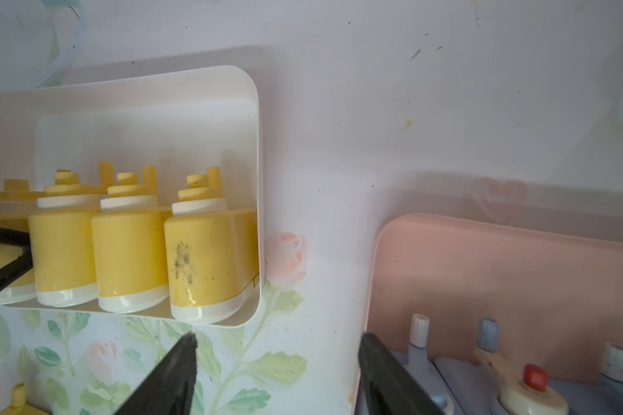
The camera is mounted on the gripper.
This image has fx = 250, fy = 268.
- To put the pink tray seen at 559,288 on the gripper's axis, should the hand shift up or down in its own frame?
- Down
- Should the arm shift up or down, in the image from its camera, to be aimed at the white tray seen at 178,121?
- Up
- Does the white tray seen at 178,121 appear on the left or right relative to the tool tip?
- Left
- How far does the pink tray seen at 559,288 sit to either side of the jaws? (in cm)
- Right by 20.8 cm
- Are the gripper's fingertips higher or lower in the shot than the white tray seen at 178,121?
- Lower
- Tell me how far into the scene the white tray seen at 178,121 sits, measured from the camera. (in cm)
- Roughly 24.1 cm
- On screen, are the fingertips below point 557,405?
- No
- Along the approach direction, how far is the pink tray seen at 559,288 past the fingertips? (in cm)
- Roughly 7.8 cm
